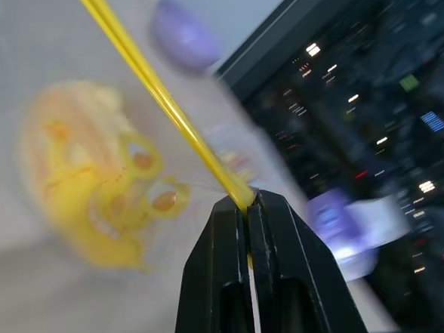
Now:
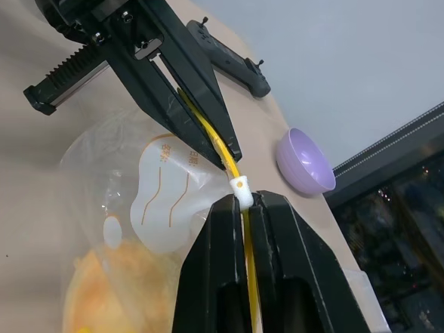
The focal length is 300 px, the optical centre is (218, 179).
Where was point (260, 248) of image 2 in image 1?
on the gripper
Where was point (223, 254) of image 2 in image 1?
on the gripper
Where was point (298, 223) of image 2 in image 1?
on the gripper
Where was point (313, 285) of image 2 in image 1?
on the gripper
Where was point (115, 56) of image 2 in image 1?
moved
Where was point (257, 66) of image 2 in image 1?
out of view
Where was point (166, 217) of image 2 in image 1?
out of view
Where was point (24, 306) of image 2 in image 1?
out of view
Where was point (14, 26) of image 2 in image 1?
out of view
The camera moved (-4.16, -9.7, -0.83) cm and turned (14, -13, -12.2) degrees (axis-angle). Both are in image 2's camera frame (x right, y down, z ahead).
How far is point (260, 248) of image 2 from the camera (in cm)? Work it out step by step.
Same point in image 1: it moves with the camera, so can't triangulate
Estimated depth ≈ 7.0 cm
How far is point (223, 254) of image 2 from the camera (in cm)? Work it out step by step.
Same point in image 1: it moves with the camera, so can't triangulate
Estimated depth ≈ 6.8 cm
